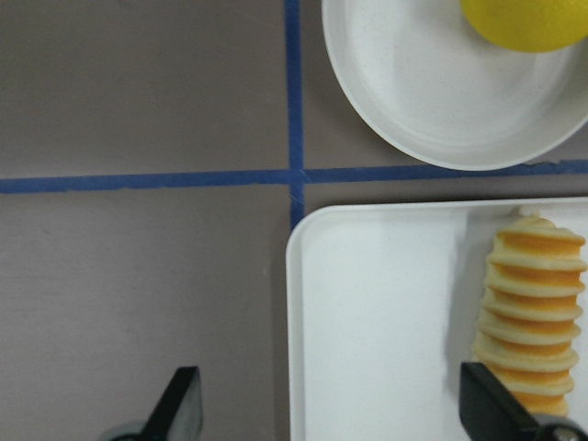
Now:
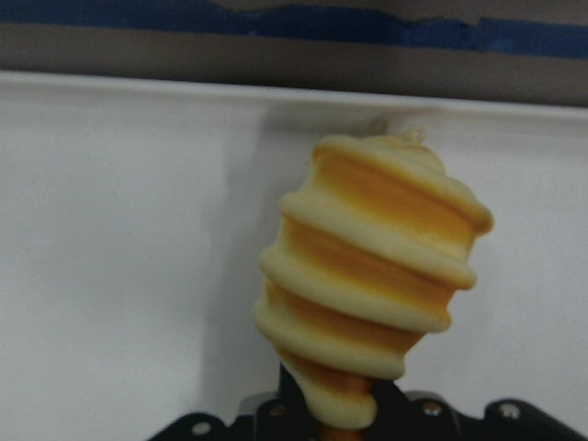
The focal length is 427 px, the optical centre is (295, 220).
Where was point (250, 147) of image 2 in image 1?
[462, 226]
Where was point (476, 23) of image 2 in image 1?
[558, 162]
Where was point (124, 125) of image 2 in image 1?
[405, 222]
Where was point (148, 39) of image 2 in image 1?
[415, 183]
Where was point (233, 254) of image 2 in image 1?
[455, 279]
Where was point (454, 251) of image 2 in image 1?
[575, 262]
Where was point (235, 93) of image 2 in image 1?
[460, 203]
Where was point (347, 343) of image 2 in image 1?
[540, 305]
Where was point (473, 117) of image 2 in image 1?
[563, 203]
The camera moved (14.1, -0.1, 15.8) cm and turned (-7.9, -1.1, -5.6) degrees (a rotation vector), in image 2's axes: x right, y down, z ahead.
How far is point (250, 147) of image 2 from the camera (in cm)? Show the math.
Match in image 1: (462, 226)
Lens distortion: small
Without the rotation = (462, 226) rotated by (7.9, 1.1, 5.6) degrees = (474, 184)
Parallax in x = 474 - 250 = 224 px
Pixels from centre = 474 - 295 = 179 px
Depth = (focal length × move right - pixels from centre × move ahead) / parallax = (427 × 14.1 - 179 × 15.8) / 224 = (6020.7 - 2828.2) / 224 = 3192.5 / 224 = 14.3 cm
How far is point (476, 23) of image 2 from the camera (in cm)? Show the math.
Match in image 1: (558, 162)
Lens distortion: small
Without the rotation = (558, 162) rotated by (7.9, 1.1, 5.6) degrees = (584, 127)
Parallax in x = 584 - 476 = 108 px
Pixels from centre = 584 - 295 = 289 px
Depth = (focal length × move right - pixels from centre × move ahead) / parallax = (427 × 14.1 - 289 × 15.8) / 108 = (6020.7 - 4566.2) / 108 = 1454.5 / 108 = 13.5 cm
